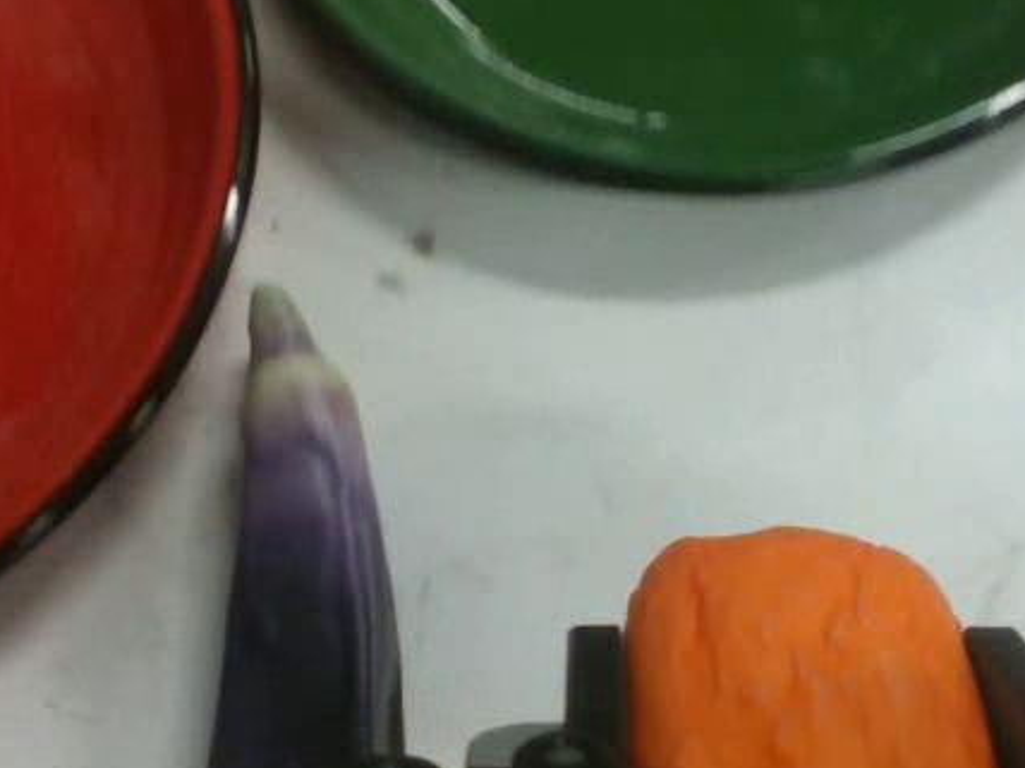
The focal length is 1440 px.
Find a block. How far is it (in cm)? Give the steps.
Pixel: (805, 695)
Opposite edges: (630, 735), (984, 721)
Size in pixels = √((984 − 630)² + (735 − 721)²) = 354 px
Physical size ≈ 3.9 cm
Distance from the camera = focal length × physical size ÷ size in pixels = 1440 × 3.9 ÷ 354 = 15.9 cm
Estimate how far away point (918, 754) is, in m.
0.154
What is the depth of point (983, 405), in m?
0.296
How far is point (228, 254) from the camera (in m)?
0.278
